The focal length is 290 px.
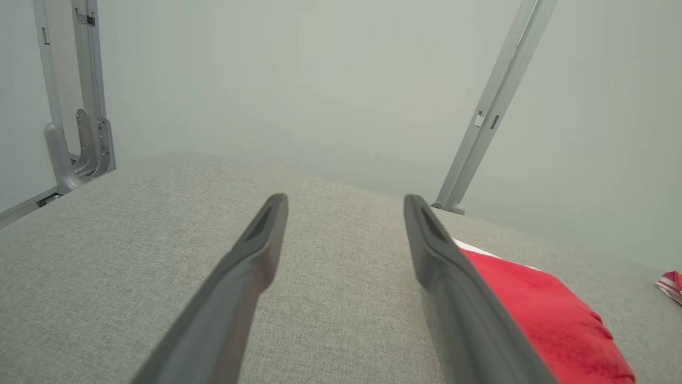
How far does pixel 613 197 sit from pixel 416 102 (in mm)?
580

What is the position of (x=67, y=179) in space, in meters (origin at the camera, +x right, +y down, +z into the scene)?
(-0.634, -0.028, 0.638)

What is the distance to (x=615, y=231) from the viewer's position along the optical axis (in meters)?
0.78

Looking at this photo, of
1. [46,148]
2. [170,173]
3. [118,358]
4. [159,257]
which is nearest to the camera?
[118,358]

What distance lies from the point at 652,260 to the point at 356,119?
0.95 meters

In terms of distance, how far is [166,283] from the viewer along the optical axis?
8.81 inches

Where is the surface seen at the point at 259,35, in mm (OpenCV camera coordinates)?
(-179, -343, 625)

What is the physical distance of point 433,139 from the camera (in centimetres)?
70.7

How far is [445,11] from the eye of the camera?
0.59m

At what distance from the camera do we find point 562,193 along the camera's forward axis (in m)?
0.74

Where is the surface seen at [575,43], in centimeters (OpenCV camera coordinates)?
(50.1, -31.7, 59.9)

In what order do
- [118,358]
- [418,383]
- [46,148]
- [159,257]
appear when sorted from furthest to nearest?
[46,148], [159,257], [418,383], [118,358]

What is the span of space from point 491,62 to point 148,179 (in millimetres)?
685

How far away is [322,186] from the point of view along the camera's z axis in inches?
16.49

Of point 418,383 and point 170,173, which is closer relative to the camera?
point 418,383

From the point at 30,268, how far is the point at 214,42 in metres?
0.58

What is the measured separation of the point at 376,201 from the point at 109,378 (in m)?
0.34

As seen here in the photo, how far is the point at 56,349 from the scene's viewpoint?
16.7 centimetres

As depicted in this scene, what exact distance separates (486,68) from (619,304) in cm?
50.1

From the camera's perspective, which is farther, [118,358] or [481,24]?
[481,24]

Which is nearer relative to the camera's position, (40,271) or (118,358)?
(118,358)

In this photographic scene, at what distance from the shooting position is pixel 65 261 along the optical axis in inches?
8.63

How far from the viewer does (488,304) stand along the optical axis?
67mm
